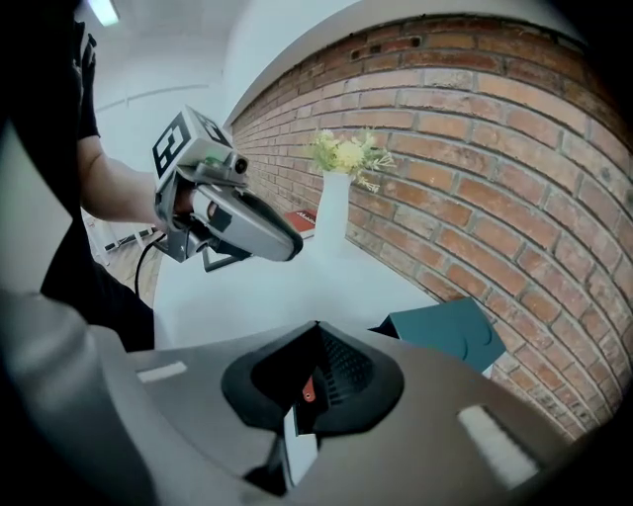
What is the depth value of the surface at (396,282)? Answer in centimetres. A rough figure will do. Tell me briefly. 38 cm from the camera.
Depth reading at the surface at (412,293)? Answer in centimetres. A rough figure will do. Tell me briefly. Depth: 35 cm.
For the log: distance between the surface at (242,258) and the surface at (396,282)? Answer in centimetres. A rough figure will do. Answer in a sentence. It's about 38 cm.
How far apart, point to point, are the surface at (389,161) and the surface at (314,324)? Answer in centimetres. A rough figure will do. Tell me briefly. roughly 35 cm
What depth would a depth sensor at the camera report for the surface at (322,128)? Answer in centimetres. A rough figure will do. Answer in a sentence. The surface at (322,128) sits about 46 cm away.
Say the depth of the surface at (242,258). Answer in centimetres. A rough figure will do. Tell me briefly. Maybe 19 cm.
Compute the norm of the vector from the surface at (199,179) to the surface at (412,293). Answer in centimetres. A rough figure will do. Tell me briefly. Just about 47 cm.
